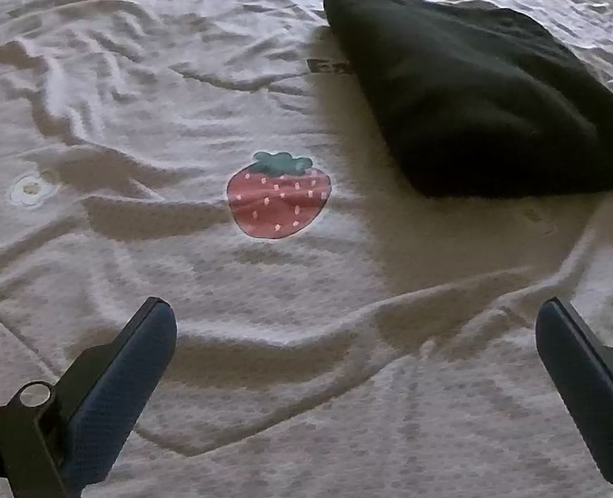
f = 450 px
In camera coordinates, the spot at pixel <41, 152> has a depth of twenty-five centimetres.
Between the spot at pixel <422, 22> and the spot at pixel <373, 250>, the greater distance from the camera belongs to the spot at pixel <422, 22>.
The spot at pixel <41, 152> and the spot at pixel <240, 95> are fifteen centimetres apart.
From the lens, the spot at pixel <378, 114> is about twenty-six centimetres away.
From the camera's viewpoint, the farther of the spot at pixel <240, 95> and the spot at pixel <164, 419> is the spot at pixel <240, 95>.
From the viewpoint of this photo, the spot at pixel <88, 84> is thirty centimetres away.
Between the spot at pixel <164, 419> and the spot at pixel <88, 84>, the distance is twenty-seven centimetres.
